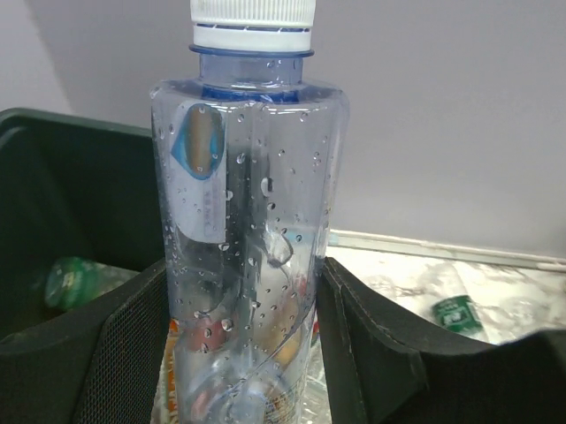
Report the depth value at the spot at pixel (12,391). (in inches) Just the number.
=> 2.0
Report the depth value at the spot at pixel (519,292). (in inches) Just the number.
=> 28.7
Report the depth value at the spot at pixel (147,202). (in inches) Just the number.
=> 17.1
